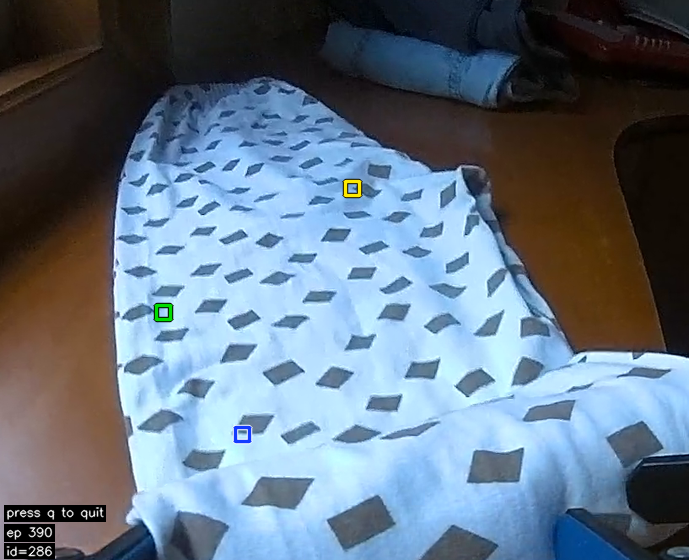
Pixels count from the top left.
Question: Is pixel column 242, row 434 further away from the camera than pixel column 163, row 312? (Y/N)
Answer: N

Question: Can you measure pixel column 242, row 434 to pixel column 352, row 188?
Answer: ~214 mm

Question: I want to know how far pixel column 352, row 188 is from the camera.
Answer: ~398 mm

